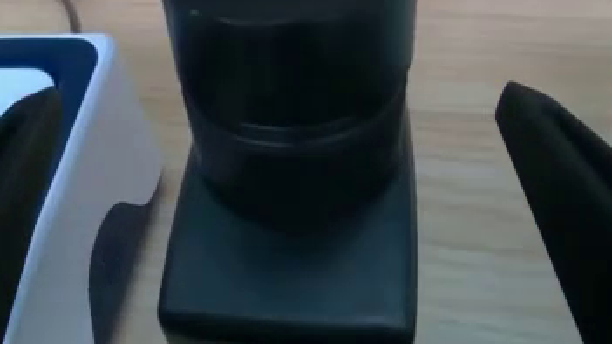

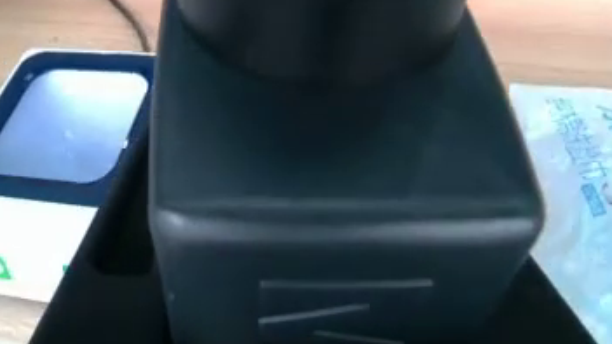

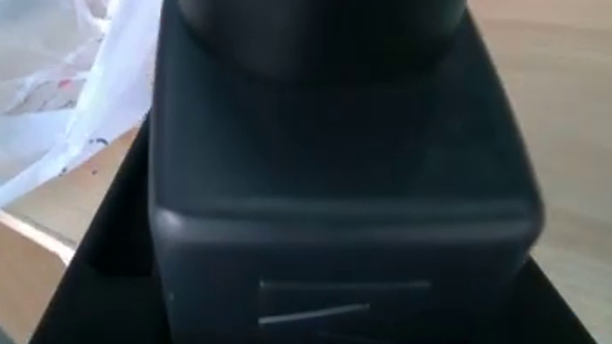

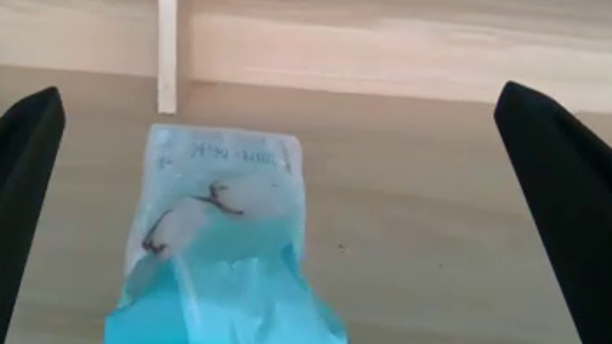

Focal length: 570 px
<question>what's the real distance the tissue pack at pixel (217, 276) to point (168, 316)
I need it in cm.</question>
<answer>Around 2.1 cm.</answer>
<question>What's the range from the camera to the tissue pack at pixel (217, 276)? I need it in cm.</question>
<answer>Around 19.7 cm.</answer>
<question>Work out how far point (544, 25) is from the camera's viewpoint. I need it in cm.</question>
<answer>Around 54.3 cm.</answer>
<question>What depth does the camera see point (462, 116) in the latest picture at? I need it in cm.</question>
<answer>Around 54.4 cm.</answer>
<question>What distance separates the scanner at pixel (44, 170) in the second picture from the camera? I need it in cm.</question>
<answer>Around 22.9 cm.</answer>
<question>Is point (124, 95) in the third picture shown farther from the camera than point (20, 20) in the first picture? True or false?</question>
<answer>True.</answer>
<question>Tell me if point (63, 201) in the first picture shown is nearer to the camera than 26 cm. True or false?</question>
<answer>True.</answer>
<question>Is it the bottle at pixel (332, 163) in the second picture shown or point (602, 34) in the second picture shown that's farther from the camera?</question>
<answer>Point (602, 34) in the second picture shown.</answer>
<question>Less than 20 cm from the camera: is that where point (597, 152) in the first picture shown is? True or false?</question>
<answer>True.</answer>
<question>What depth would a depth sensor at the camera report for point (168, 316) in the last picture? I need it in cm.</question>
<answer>Around 18.6 cm.</answer>
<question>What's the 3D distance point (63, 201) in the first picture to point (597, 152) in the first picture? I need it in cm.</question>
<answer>Around 11.4 cm.</answer>
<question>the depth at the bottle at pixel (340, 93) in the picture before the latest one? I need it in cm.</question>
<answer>Around 6.4 cm.</answer>
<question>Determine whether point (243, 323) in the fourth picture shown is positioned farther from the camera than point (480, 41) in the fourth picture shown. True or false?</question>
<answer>False.</answer>
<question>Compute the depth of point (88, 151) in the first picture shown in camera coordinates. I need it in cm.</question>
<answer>Around 14.7 cm.</answer>
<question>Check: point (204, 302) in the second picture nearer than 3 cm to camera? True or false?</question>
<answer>False.</answer>
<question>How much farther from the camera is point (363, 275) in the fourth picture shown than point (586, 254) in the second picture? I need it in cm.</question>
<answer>15.3 cm.</answer>
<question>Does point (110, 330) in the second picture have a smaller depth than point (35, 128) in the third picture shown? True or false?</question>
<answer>True.</answer>
